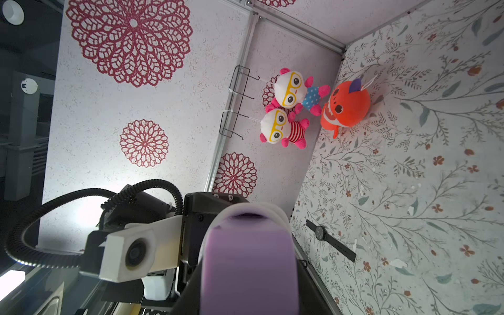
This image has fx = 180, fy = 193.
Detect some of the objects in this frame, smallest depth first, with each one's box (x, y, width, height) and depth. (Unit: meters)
1. orange plush toy: [321, 78, 49, 61], 0.461 m
2. black wristwatch: [306, 220, 50, 42], 0.544 m
3. pink panda plush toy: [266, 68, 64, 52], 0.619 m
4. pink panda plush toy: [260, 108, 49, 41], 0.649 m
5. black wire hook rack: [219, 65, 42, 75], 0.658 m

